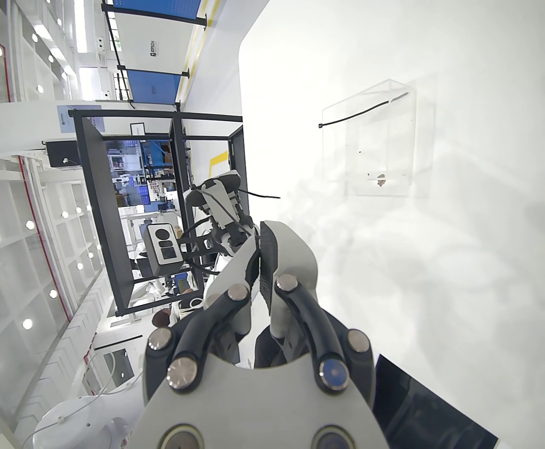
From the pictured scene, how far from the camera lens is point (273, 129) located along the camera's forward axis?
45.0 centimetres

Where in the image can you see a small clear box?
(409, 128)

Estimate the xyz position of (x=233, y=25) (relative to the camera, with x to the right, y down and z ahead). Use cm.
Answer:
(-30.5, -180.0, 177.0)

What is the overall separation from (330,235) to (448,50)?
0.864 feet

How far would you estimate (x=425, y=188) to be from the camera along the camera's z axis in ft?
0.69

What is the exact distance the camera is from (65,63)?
3388 millimetres

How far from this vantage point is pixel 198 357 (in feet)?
0.20

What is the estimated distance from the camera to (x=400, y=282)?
0.25m

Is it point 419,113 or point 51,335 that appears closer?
point 419,113

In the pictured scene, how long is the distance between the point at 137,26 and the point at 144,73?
0.80 metres

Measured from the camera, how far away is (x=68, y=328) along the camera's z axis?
330.8 centimetres

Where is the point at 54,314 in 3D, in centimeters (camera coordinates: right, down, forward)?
(-370.3, 162.7, 334.1)

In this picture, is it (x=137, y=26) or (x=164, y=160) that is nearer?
(x=137, y=26)

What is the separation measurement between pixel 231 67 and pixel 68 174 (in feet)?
12.63

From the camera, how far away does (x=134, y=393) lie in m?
0.39

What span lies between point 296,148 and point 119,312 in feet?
2.86

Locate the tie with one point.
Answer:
[263, 195]

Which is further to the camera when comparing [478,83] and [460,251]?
[460,251]

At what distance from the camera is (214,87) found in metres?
2.37
